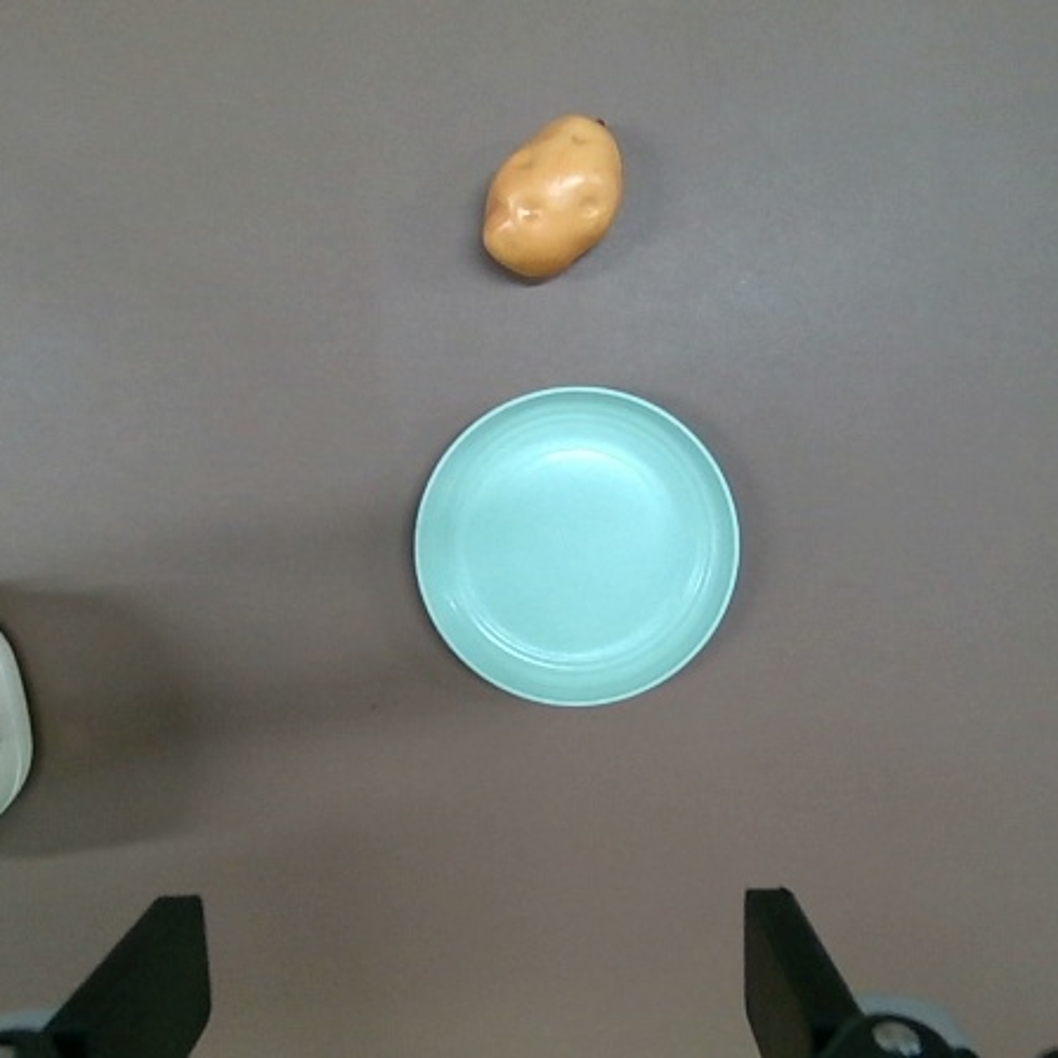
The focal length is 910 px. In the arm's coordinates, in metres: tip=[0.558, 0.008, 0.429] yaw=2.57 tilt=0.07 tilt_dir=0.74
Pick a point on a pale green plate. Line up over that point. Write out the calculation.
Pale green plate: pixel (577, 549)
Spot straight below the gripper: (541, 520)
Gap right in the picture ≈ 0.022 m
Gap up in the picture ≈ -0.018 m
Picture right, in the arm's axes = (cos(yaw), sin(yaw)) = (cos(2.57), sin(2.57)) = (-0.841, 0.541)
Picture up, in the arm's axes = (-sin(yaw), cos(yaw)) = (-0.541, -0.841)
Move = gap right · picture right + gap up · picture up = 0.022 · (-0.841, 0.541) + (-0.018) · (-0.541, -0.841) = (-0.009, 0.027) m
Goal = tip + move = (0.558, 0.008) + (-0.009, 0.027) = (0.549, 0.035) m
Length of the move = √((-0.009)² + 0.027²) = 0.028 m
Lined up before the move (within 0.02 m)? 0.028 ≥ 0.02, so no
